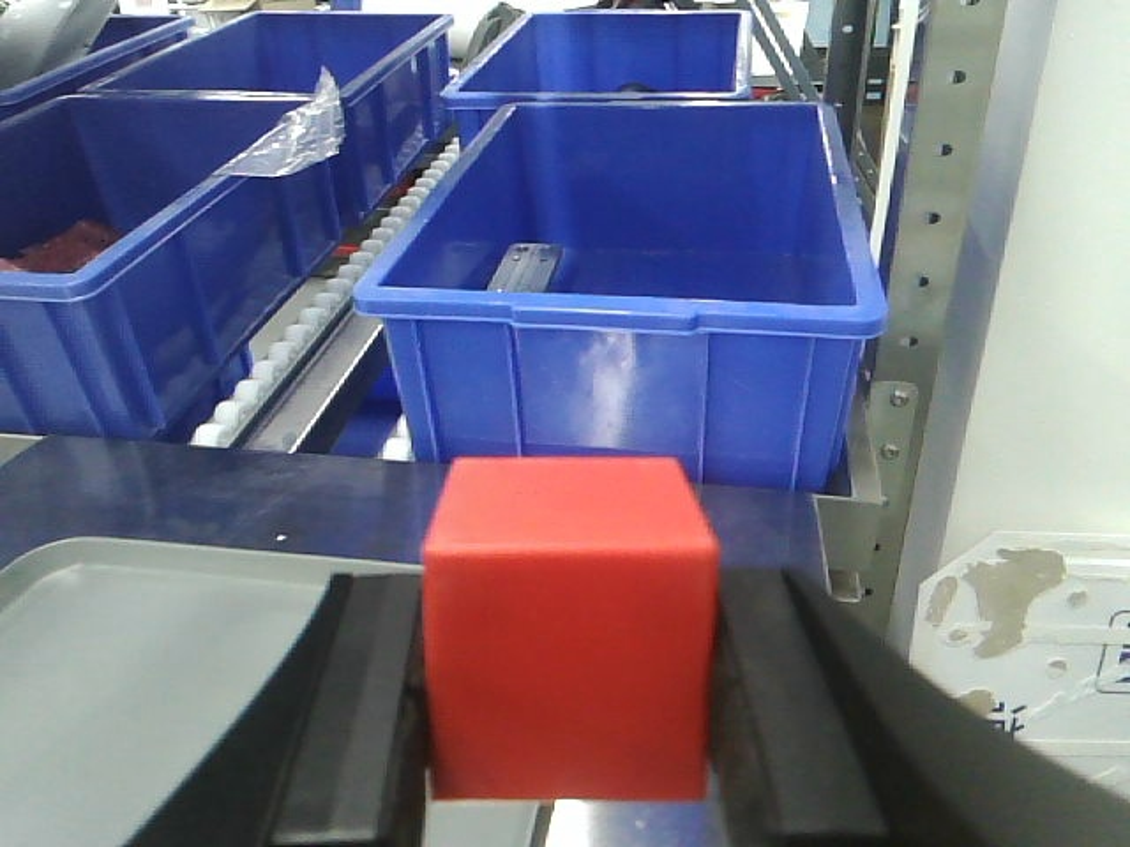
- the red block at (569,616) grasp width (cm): 3.5
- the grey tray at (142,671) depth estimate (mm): 451
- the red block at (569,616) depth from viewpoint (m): 0.101
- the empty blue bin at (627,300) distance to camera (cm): 55.3
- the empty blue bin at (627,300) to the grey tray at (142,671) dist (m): 0.339
